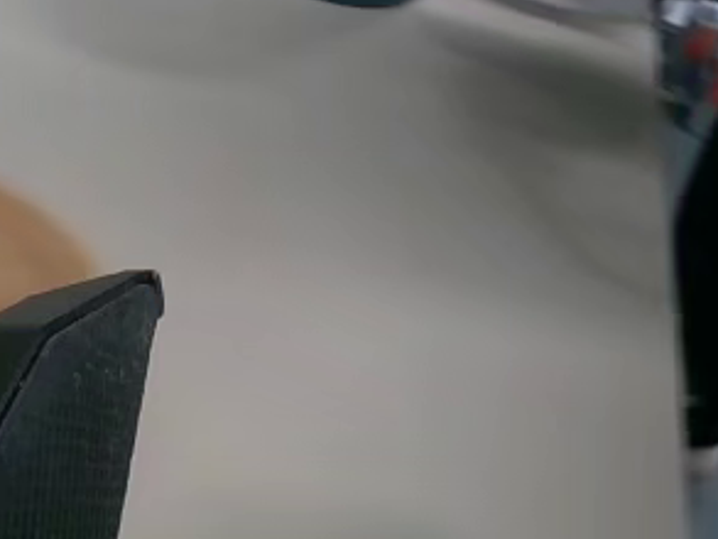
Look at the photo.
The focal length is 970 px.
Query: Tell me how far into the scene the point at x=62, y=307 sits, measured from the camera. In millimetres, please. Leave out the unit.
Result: 84
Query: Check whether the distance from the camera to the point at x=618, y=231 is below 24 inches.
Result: Yes
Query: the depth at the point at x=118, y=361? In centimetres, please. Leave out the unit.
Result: 9.1
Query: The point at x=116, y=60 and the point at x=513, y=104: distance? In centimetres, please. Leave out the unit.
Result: 13.7
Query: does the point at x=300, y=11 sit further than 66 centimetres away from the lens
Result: No
